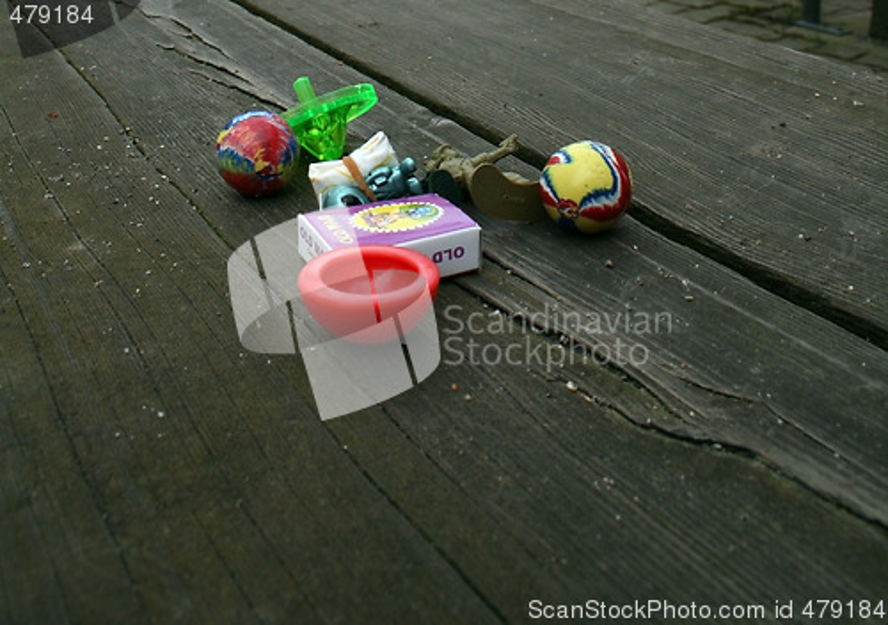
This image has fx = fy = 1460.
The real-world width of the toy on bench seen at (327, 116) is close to 3.2 cm.
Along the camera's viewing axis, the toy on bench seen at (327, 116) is 51.6 cm out.
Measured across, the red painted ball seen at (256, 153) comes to 2.9 cm.
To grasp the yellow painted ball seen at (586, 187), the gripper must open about 2.9 cm.
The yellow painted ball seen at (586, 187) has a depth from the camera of 45.7 cm.
